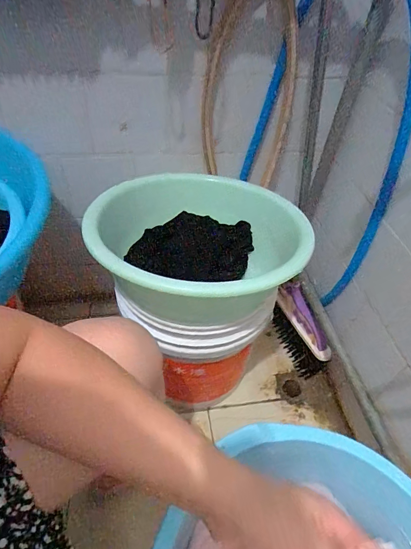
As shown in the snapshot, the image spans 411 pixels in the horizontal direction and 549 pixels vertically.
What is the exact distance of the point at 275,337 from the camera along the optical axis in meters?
0.928

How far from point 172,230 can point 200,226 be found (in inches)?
1.99

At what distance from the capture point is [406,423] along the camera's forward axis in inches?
23.25

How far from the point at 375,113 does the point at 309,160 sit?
143mm

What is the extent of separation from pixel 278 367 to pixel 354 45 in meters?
0.710

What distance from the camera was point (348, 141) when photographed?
27.69 inches

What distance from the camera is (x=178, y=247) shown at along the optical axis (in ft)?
2.011

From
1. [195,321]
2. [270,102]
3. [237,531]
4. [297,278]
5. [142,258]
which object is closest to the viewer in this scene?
[237,531]

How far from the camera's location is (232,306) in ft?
1.692

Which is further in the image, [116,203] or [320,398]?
[320,398]

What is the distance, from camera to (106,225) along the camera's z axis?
64.1 centimetres

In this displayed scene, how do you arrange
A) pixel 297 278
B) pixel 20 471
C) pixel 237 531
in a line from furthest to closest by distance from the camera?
pixel 297 278
pixel 20 471
pixel 237 531

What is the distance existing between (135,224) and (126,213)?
2.8cm

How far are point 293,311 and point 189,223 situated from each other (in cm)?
40.4

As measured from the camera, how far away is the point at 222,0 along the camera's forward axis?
467mm

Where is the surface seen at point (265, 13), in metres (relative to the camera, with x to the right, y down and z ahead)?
(0.093, -0.407, 0.533)

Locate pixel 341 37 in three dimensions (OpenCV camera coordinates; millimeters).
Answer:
(227, -395, 570)

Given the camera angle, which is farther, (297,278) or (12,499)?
(297,278)

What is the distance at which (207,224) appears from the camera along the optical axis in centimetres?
61.4

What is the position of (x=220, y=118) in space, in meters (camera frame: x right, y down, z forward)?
(0.032, -0.341, 0.749)

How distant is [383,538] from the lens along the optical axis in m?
0.424

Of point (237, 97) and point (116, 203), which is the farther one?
point (237, 97)

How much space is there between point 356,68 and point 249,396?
0.724 m
